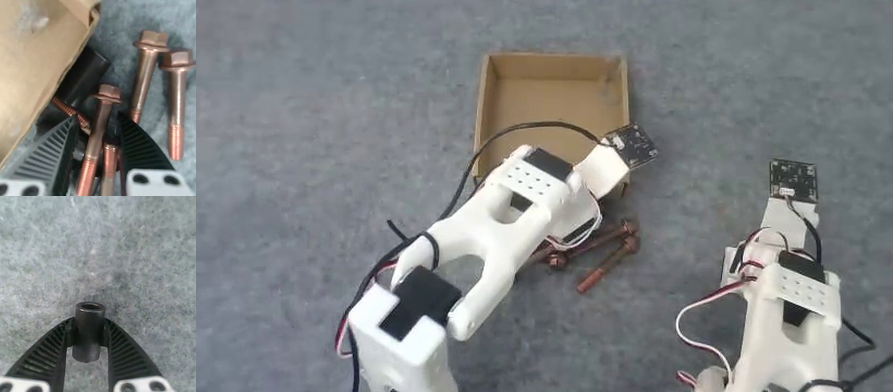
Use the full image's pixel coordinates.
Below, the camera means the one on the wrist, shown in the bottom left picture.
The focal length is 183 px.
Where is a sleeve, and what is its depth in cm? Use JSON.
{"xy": [87, 340], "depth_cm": 11.3}
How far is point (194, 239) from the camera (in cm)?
12.7
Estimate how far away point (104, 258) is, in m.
0.127
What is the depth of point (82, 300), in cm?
13.0
